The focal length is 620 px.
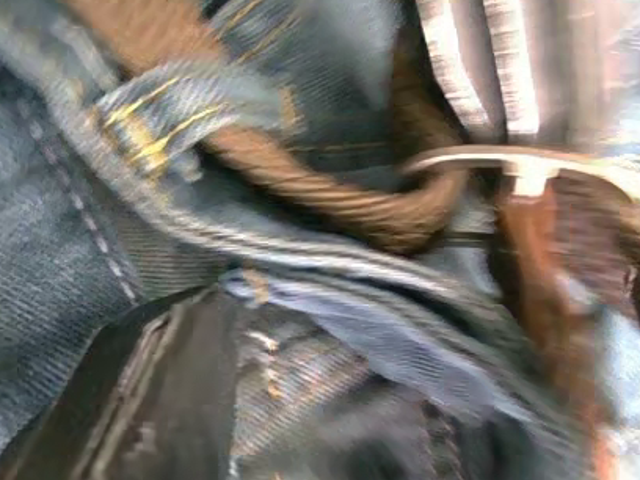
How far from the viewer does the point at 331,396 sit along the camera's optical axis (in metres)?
0.113

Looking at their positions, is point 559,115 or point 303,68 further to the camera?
point 303,68

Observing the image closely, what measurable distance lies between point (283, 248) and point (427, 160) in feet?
0.094

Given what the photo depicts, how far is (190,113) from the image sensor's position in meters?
0.095

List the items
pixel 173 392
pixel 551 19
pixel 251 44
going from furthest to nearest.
pixel 251 44 → pixel 551 19 → pixel 173 392

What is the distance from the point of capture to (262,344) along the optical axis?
0.359 ft

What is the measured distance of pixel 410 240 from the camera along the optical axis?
4.07 inches

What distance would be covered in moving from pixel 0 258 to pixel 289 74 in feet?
0.208

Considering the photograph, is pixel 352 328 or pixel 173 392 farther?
pixel 352 328

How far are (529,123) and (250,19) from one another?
6.1cm

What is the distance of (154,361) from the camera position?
0.227 ft

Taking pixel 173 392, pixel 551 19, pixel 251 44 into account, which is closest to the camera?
pixel 173 392

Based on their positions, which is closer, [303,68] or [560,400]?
[560,400]

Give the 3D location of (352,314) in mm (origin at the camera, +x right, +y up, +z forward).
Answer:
(5, -12, 100)

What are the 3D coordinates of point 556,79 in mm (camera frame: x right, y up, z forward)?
(37, 25, 95)

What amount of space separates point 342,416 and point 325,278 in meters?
0.032

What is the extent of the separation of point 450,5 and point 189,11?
4.2cm

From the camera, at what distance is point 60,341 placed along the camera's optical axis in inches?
3.83

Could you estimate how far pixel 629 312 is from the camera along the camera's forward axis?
10.1 centimetres

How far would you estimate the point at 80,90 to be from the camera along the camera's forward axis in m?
0.093

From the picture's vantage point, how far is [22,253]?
0.323 feet

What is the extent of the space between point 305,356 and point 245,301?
16mm

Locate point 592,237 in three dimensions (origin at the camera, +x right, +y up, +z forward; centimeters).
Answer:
(4.6, 0.0, 10.2)
